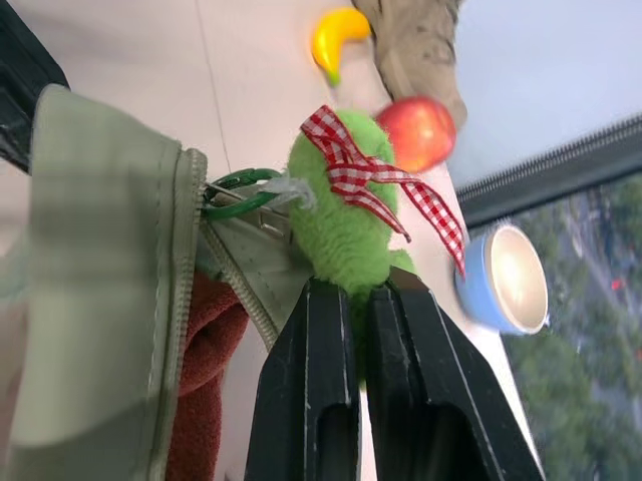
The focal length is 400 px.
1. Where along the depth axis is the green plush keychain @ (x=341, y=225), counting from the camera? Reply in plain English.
The distance between the lens and the green plush keychain @ (x=341, y=225) is 9 centimetres.
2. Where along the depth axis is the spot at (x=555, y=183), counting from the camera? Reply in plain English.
The distance between the lens and the spot at (x=555, y=183) is 61 centimetres.
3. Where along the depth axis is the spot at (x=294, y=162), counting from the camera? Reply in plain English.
The distance between the lens and the spot at (x=294, y=162) is 10 centimetres.
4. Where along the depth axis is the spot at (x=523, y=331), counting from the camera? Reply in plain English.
The distance between the lens and the spot at (x=523, y=331) is 42 centimetres.
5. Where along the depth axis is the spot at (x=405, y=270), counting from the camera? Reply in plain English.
The distance between the lens and the spot at (x=405, y=270) is 9 centimetres.
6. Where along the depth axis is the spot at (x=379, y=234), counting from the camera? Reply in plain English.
The distance between the lens and the spot at (x=379, y=234) is 9 centimetres.
